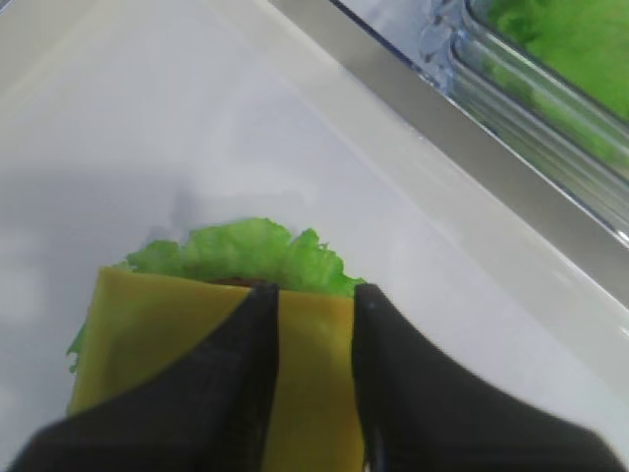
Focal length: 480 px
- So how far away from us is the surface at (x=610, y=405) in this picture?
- around 7 inches
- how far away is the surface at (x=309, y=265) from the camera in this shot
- around 7 inches
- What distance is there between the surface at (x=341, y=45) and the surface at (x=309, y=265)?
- around 4 inches
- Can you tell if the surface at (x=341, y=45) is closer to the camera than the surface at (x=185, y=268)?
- no
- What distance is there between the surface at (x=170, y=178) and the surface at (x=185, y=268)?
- around 2 inches
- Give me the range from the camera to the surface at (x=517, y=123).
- around 7 inches
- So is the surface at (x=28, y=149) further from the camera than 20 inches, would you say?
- no
